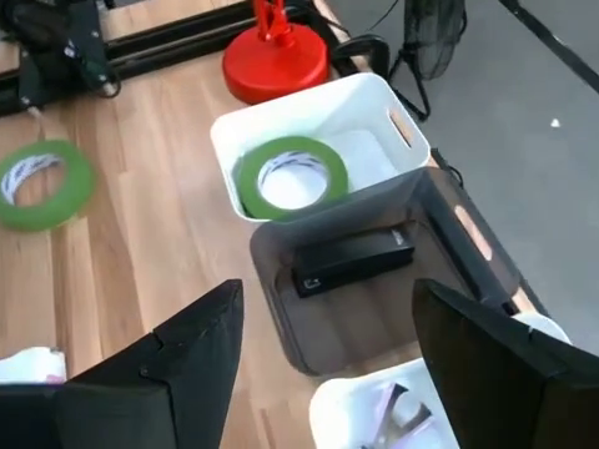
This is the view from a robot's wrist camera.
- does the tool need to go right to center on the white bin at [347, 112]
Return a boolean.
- True
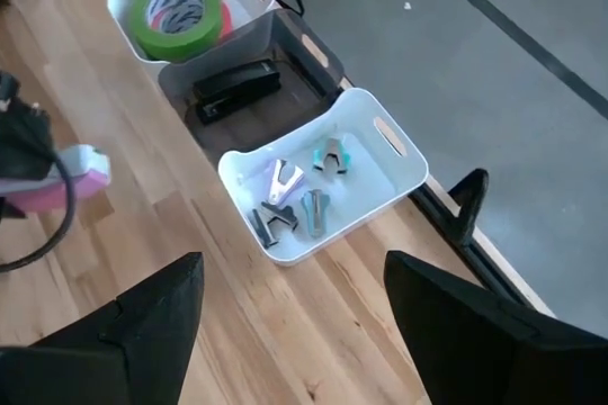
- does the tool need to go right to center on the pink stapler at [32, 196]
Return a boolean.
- False
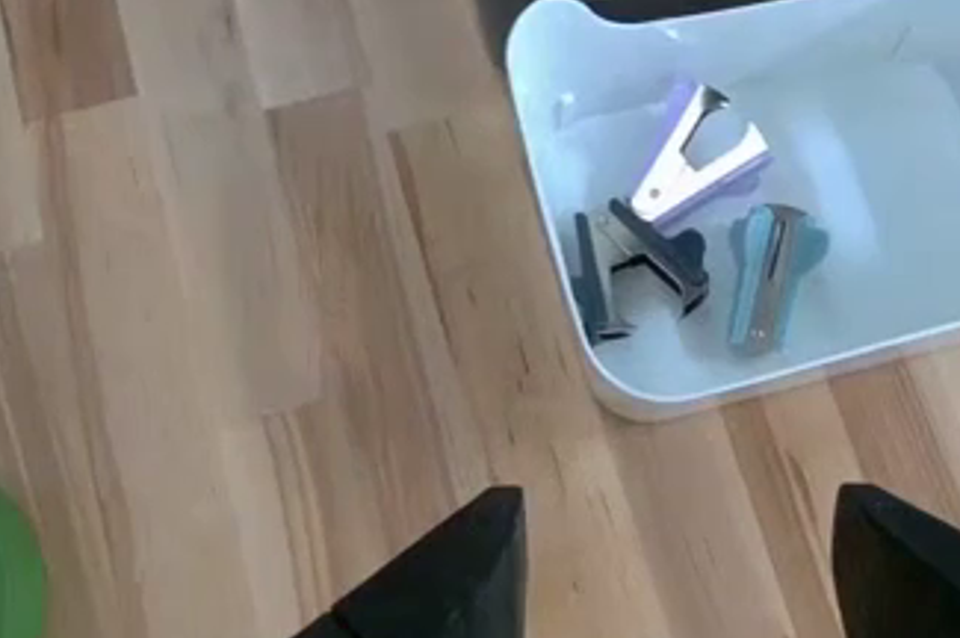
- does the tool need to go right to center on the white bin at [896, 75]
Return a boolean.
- True
